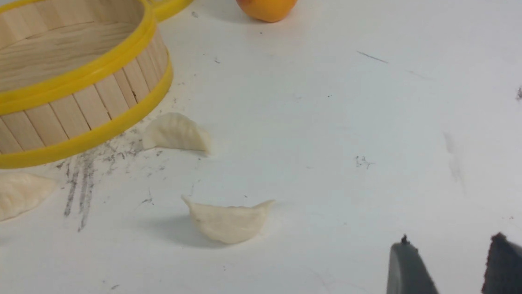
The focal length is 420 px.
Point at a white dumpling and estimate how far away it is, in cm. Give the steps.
Location: (13, 192)
Opposite edges: (18, 172), (18, 215)
Size in pixels = 215 - 172 = 43 px
Actual size: about 3.2 cm
Distance = focal length * actual size / size in pixels = 420 * 3.2 / 43 = 31.3 cm
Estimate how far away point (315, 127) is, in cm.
35.3
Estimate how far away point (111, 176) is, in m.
0.338
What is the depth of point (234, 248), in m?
0.273
